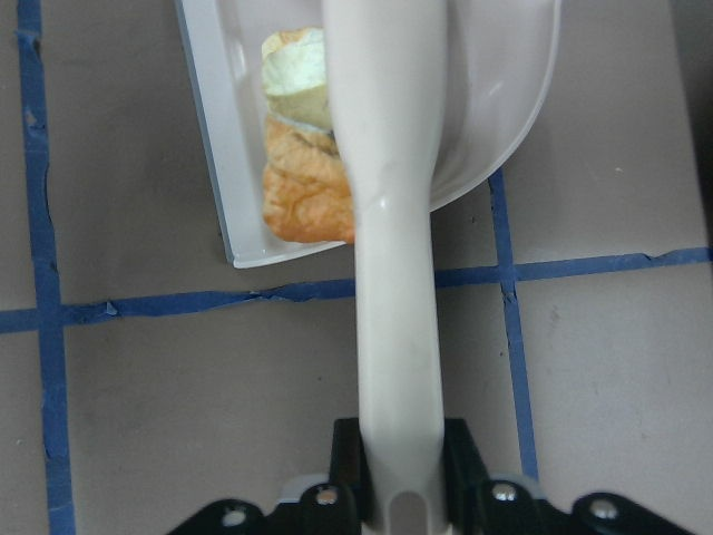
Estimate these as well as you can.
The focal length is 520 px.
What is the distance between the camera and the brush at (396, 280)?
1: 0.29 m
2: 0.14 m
2
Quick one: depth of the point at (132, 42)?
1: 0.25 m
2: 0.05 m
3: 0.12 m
1
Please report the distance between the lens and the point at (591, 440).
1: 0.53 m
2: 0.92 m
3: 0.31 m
3
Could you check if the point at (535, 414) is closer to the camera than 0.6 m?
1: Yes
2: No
1
